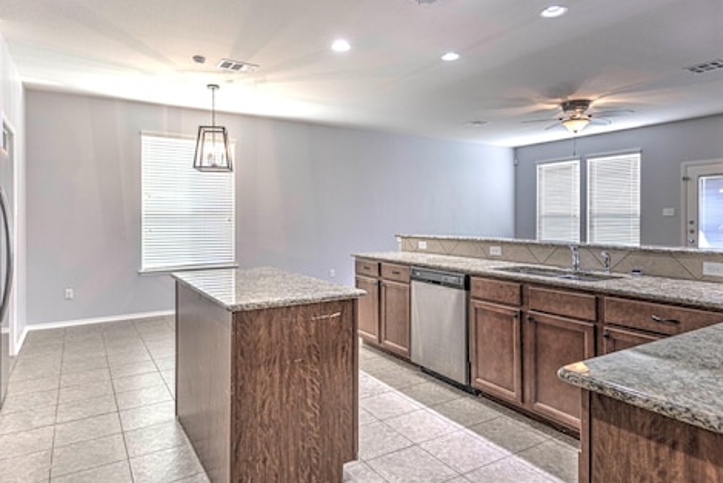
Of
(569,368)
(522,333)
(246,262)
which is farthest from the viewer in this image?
(246,262)

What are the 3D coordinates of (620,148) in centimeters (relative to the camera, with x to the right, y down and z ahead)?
(420, -153, 735)

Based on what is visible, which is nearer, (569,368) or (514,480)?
(569,368)

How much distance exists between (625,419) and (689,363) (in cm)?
27

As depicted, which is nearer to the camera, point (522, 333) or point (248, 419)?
point (248, 419)

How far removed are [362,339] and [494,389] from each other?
1.70 meters

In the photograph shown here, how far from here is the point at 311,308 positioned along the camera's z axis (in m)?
2.12

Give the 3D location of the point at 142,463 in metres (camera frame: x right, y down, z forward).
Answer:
(-1.17, 1.17, 2.43)

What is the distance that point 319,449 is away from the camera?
2.19m

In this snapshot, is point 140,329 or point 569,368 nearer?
point 569,368

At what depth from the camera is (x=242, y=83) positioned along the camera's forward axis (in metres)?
4.55

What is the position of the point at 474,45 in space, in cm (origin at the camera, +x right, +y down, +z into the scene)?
(91, -158, 354)

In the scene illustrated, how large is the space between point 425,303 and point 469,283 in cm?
50

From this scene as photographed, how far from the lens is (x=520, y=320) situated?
117 inches

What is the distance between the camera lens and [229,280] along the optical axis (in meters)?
2.53

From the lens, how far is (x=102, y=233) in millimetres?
5280

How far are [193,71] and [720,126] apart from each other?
6.79 meters

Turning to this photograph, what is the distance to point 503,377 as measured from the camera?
3105 millimetres

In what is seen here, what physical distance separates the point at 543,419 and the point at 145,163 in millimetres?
5073

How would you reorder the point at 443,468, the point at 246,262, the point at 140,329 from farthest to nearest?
1. the point at 246,262
2. the point at 140,329
3. the point at 443,468

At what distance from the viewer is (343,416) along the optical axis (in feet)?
7.39

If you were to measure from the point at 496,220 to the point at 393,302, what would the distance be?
5.64 m

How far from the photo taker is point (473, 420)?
2979mm
